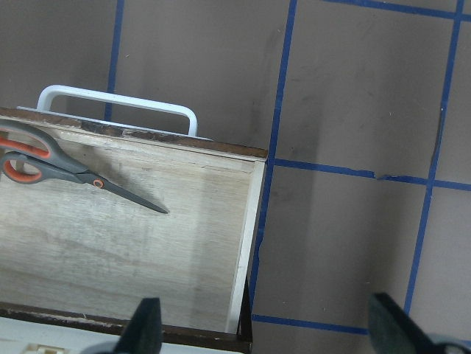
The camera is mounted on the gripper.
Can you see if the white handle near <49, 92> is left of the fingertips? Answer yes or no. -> Yes.
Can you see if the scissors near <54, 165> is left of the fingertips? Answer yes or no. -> Yes.
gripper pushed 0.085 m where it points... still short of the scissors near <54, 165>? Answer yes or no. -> Yes.
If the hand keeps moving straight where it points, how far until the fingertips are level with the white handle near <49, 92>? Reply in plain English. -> The approach depth from the fingertips to the white handle near <49, 92> is about 20.9 cm.
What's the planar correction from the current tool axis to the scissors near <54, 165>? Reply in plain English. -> Aligning the claw with the scissors near <54, 165> in the gripper frame takes 20.4 cm to the left and 5.2 cm up.
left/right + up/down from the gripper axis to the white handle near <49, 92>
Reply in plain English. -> The alignment correction needed for the white handle near <49, 92> in the gripper's own frame is 20.9 cm to the left and 12.8 cm up.
